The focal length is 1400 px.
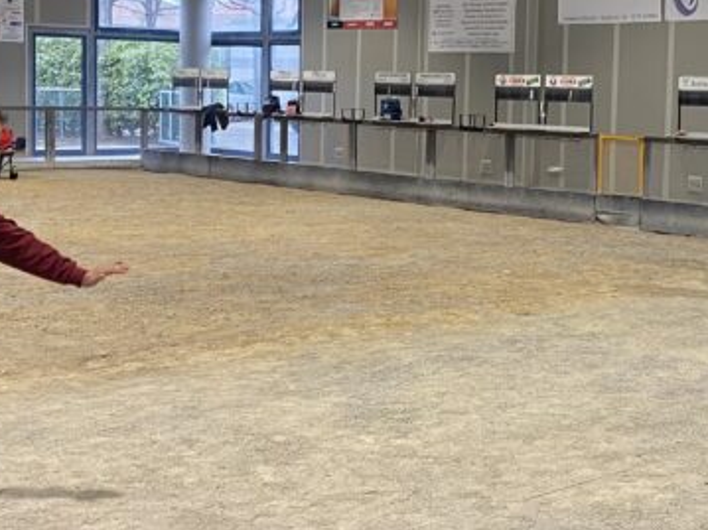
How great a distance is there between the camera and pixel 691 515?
17.5 ft

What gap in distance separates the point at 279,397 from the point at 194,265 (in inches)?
205

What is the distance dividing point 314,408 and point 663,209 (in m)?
10.2

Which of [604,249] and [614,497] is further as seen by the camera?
[604,249]

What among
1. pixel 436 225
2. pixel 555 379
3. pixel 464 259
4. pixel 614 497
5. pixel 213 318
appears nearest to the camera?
pixel 614 497

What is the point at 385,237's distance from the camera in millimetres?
14991

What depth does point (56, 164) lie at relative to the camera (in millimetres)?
24330

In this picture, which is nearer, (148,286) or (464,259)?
(148,286)

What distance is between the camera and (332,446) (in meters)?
6.24

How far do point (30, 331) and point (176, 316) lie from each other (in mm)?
1121

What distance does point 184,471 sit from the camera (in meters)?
5.75

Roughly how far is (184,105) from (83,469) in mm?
19660

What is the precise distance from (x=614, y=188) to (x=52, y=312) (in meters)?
9.34

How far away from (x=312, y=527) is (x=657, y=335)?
480cm

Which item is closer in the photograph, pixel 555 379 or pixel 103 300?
pixel 555 379

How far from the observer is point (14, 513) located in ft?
16.8

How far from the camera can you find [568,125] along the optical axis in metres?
19.9

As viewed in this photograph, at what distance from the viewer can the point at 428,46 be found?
2221cm

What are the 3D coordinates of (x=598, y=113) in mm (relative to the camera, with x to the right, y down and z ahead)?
(3451, -2151, 20090)

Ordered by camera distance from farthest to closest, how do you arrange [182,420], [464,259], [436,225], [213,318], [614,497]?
[436,225], [464,259], [213,318], [182,420], [614,497]

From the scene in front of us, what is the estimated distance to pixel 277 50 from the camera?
25.2 metres

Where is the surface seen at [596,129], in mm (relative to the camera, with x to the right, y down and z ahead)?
(3448, -1941, 20231)

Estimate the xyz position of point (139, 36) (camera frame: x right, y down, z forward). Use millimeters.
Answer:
(-4131, -4406, 26644)
